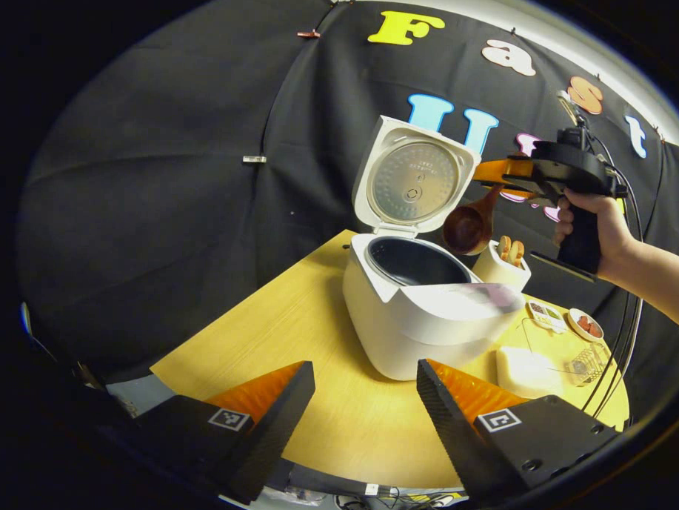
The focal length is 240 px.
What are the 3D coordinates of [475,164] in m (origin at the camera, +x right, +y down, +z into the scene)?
(0.279, -0.219, 0.402)

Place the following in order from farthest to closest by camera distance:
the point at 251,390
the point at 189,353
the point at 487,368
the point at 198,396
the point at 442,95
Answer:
the point at 442,95 > the point at 487,368 > the point at 189,353 > the point at 198,396 > the point at 251,390

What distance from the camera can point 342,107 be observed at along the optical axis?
0.715 m

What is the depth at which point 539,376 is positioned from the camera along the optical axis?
0.265 meters

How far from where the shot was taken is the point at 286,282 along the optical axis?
53.1cm

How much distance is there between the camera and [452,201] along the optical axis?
0.475m

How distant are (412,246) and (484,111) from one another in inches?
25.58

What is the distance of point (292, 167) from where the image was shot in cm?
84.5

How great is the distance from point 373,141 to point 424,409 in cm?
50.3

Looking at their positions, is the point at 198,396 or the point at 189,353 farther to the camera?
the point at 189,353

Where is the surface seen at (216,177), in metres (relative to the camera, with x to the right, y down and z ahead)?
(-0.423, -0.295, 0.688)

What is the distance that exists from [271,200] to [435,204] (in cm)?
64.8

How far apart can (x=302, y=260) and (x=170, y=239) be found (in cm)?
44.7

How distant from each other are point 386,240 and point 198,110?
70.3 cm

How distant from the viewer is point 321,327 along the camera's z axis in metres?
0.418

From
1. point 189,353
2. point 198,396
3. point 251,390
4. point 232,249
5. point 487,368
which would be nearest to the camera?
point 251,390

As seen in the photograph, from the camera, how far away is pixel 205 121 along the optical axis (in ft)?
1.755

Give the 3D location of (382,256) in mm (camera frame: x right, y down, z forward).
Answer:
(91, 4, 499)

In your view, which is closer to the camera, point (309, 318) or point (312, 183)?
point (309, 318)

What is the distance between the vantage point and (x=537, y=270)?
675 mm

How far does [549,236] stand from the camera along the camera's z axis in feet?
2.032

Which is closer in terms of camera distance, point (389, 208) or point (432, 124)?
point (389, 208)

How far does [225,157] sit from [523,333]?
109.0 centimetres
